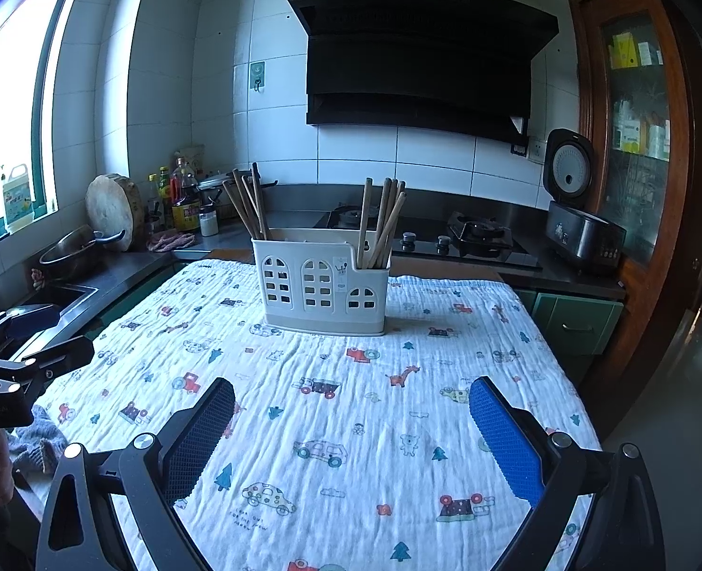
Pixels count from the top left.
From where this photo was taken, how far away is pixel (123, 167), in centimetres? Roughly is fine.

about 80 cm

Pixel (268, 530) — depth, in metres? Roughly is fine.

about 0.17 m

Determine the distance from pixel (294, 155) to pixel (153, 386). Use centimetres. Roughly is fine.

about 110 cm

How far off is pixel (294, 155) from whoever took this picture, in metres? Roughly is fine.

about 1.16 m

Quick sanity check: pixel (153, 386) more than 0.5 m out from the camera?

no

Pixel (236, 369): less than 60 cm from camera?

yes

